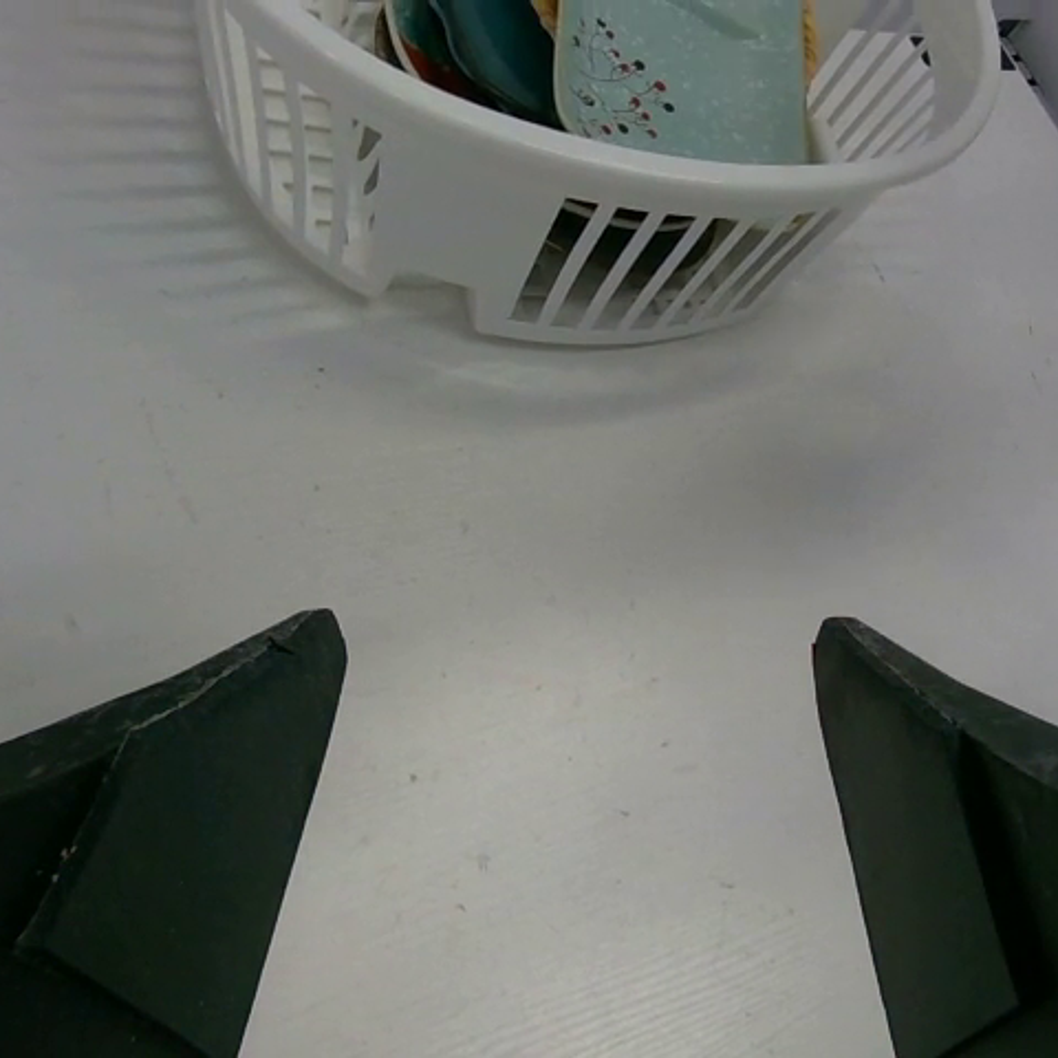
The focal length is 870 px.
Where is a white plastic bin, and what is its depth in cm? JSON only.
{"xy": [389, 177], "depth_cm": 34.3}
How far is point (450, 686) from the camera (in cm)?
38.3
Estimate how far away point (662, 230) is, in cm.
38.8
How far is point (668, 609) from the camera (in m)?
0.43
